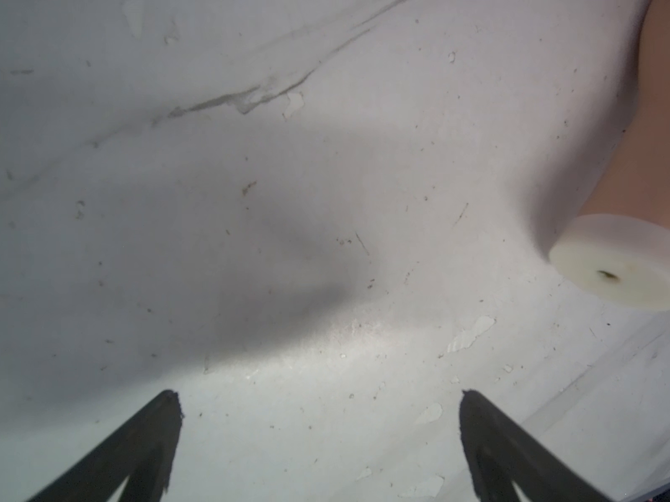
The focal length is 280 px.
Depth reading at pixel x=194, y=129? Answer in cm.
Pixel x=194, y=129 sits 9.8 centimetres from the camera.

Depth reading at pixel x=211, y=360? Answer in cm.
Pixel x=211, y=360 sits 11.5 centimetres from the camera.

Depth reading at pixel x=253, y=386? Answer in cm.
Pixel x=253, y=386 sits 12.3 centimetres from the camera.

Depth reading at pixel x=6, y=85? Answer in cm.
Pixel x=6, y=85 sits 7.9 centimetres from the camera.

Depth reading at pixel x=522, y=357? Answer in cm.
Pixel x=522, y=357 sits 18.0 centimetres from the camera.

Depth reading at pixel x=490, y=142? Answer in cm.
Pixel x=490, y=142 sits 14.3 centimetres from the camera.

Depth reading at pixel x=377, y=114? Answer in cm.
The distance between the lens and pixel x=377, y=114 is 12.1 centimetres.

